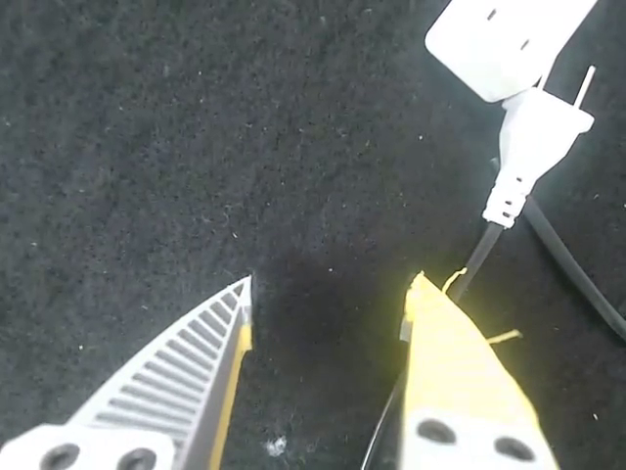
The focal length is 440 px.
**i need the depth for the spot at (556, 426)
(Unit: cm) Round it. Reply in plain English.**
Its depth is about 15 centimeters.

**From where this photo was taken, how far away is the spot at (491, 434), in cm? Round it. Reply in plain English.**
Somewhere near 7 centimeters.

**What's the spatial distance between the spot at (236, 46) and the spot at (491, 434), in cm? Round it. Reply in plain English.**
12 centimeters or so.

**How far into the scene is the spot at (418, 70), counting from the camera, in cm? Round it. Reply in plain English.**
Maybe 14 centimeters.

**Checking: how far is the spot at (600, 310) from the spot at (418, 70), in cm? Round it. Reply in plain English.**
Roughly 10 centimeters.

